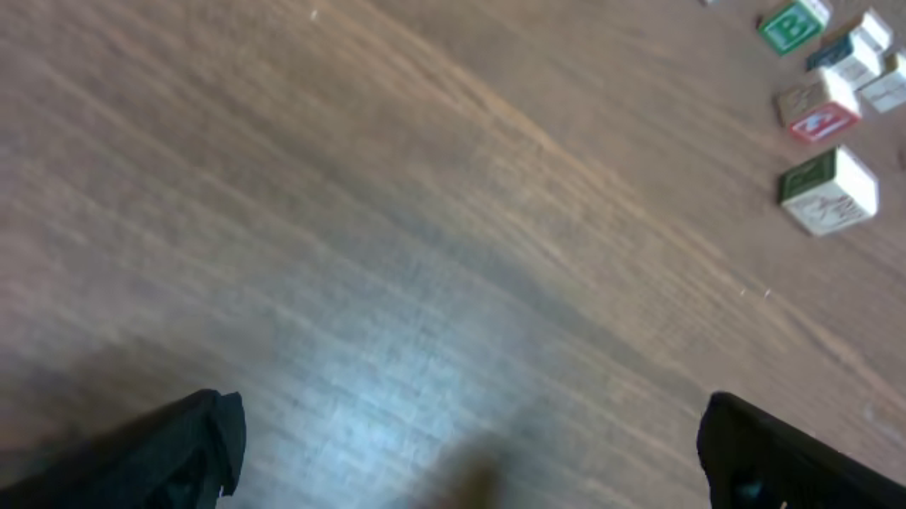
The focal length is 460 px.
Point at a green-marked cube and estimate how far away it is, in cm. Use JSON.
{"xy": [830, 191], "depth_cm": 23.2}
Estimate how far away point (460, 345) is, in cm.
13.7
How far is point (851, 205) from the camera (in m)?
0.23
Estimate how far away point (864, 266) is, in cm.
27.0
